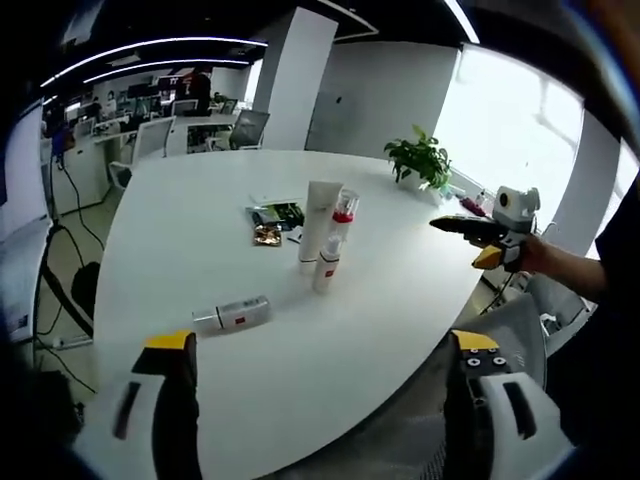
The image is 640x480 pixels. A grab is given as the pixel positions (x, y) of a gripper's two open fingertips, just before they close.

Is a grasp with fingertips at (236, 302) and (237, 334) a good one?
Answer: Yes

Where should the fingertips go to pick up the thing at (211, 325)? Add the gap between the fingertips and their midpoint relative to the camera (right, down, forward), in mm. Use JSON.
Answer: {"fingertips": [[233, 301], [248, 332]], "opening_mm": 63, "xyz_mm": [-129, 118, 295]}

